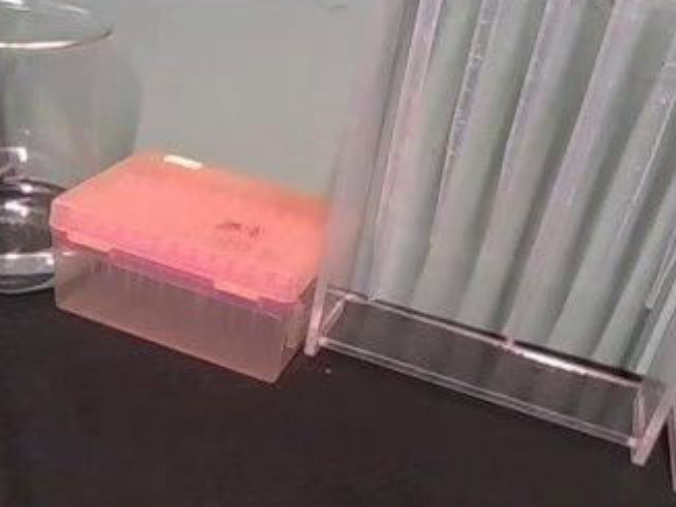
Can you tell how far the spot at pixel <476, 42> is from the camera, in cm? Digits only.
35.6
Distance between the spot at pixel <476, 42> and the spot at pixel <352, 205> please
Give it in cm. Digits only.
9.1
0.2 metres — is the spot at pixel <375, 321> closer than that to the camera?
no
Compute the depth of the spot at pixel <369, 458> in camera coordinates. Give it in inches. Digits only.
12.4
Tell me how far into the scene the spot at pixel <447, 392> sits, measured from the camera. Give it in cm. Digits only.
36.3
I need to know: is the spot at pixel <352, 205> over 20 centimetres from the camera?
yes
